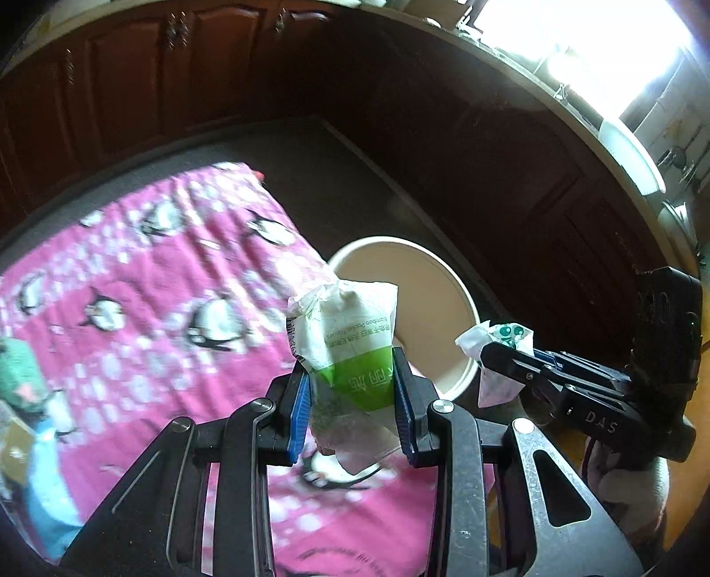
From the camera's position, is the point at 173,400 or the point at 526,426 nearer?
the point at 526,426

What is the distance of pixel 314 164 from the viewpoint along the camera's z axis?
45.81 inches

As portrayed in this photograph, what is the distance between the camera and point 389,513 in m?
0.14

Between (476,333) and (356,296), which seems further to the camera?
(476,333)

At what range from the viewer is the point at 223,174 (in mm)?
283

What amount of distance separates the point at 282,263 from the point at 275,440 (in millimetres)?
194

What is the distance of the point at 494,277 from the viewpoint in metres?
1.01

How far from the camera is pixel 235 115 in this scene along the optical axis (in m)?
1.00

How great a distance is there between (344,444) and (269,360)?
0.377ft

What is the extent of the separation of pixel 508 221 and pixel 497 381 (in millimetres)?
899

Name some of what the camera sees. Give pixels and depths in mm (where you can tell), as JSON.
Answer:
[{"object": "blue packet", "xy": [45, 484]}, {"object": "pink penguin cloth", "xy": [147, 284], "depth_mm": 196}]

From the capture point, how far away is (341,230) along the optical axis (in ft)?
3.35

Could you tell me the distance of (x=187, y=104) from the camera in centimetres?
77.8

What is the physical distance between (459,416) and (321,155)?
53.14 inches

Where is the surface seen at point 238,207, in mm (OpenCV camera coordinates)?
(-119, -87, 260)

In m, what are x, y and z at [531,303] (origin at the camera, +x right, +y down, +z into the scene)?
(0.711, 0.049, 0.915)

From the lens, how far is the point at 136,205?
224 mm
